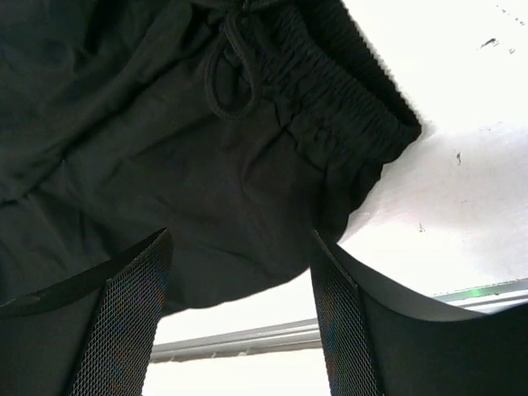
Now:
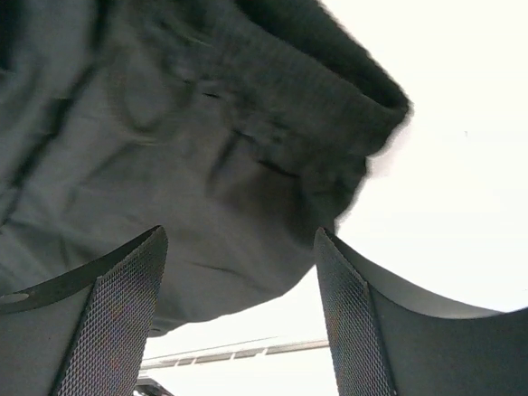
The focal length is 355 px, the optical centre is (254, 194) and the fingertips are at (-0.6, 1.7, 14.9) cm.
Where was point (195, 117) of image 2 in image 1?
[247, 115]
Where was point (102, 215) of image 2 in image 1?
[134, 193]
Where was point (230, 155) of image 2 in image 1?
[271, 147]
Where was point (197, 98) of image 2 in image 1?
[254, 99]
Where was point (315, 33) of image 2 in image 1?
[359, 64]
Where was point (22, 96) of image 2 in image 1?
[96, 78]
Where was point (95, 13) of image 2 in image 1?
[189, 20]
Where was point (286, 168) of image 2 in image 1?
[318, 163]
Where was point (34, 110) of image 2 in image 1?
[113, 88]
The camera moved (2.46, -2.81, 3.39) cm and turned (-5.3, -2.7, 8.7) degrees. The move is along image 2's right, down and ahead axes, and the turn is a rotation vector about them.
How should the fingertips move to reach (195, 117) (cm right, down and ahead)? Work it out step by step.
Match in image 1: (247, 115)
Lens distortion: small
Corrected for the turn = (247, 115) rotated by (5.3, 2.7, -8.7) degrees = (249, 81)
Disparity in x = 249 - 195 = 54 px
Pixels from centre = 249 - 254 = -5 px
Depth = (focal length × move right - pixels from centre × move ahead) / disparity = (355 × 2.46 - (-5) × 3.39) / 54 = (873.3 - (-16.95)) / 54 = 890.25 / 54 = 16.5 cm
Right of the camera = (x - centre x) × depth / focal length = (195 - 254) × 16.5 / 355 = -2.7 cm
Down from the camera = (y - centre y) × depth / focal length = (117 - 194) × 16.5 / 355 = -3.6 cm
From the fingertips = (right, down, depth) - fingertips = (-2.7, -3.6, 16.5) - (-0.6, 1.7, 14.9) = (-2.1, -5.3, 1.6) cm
Would the fingertips close on that exact spot? no
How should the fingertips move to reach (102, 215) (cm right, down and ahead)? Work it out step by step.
Match in image 1: (134, 193)
Lens distortion: small
Corrected for the turn = (134, 193) rotated by (5.3, 2.7, -8.7) degrees = (151, 177)
Disparity in x = 151 - 102 = 49 px
Pixels from centre = 151 - 254 = -103 px
Depth = (focal length × move right - pixels from centre × move ahead) / disparity = (355 × 2.46 - (-103) × 3.39) / 49 = (873.3 - (-349.17)) / 49 = 1222.47 / 49 = 24.9 cm
Right of the camera = (x - centre x) × depth / focal length = (102 - 254) × 24.9 / 355 = -10.7 cm
Down from the camera = (y - centre y) × depth / focal length = (215 - 194) × 24.9 / 355 = 1.5 cm
From the fingertips = (right, down, depth) - fingertips = (-10.7, 1.5, 24.9) - (-0.6, 1.7, 14.9) = (-10.1, -0.2, 10.0) cm
Would the fingertips close on that exact spot? no
